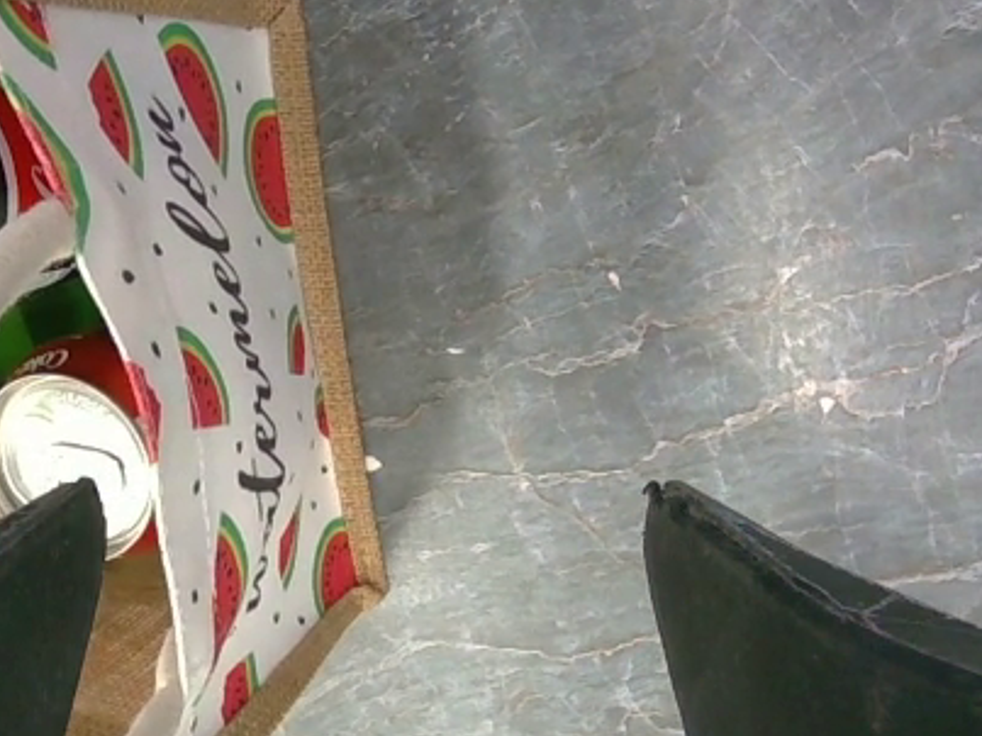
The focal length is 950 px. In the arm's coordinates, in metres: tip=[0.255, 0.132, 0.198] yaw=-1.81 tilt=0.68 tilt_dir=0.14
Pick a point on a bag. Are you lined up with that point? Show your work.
Bag: at (157, 86)
Where the gripper would land if lowered vertically: (534, 318)
Error right in the image ~ -0.090 m
Error up in the image ~ 0.072 m
Image right, in the arm's axes = (cos(yaw), sin(yaw)) = (cos(-1.81), sin(-1.81)) = (-0.237, -0.972)
Image up, in the arm's axes = (-sin(yaw), cos(yaw)) = (0.972, -0.237)
Move = error right * image right + error up * image up = -0.090 * (-0.237, -0.972) + 0.072 * (0.972, -0.237) = (0.091, 0.070) m
New position = tip + move = (0.255, 0.132) + (0.091, 0.070) = (0.346, 0.202) m
Length of the move = sqrt(0.091**2 + 0.070**2) = 0.115 m
Lined up (within 0.02 m)? 0.115 >= 0.02, so no
